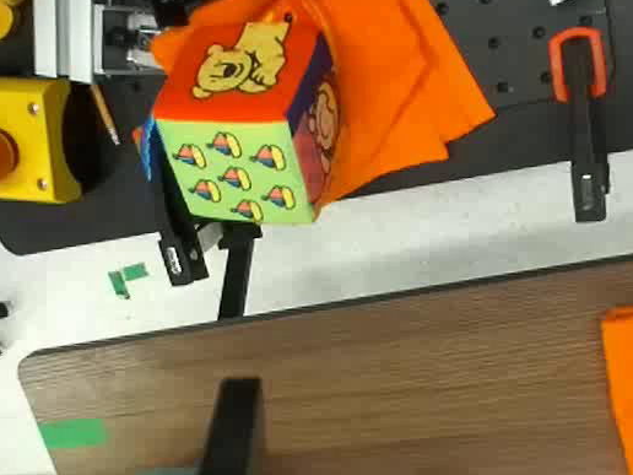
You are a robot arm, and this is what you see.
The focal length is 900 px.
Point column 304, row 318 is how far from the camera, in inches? 24.9 inches.
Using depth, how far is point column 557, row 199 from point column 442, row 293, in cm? 73.9 centimetres.
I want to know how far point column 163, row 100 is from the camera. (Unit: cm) 48.7 centimetres.
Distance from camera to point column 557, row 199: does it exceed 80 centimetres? Yes.
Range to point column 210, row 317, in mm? 1507 millimetres.
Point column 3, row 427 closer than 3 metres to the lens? Yes.
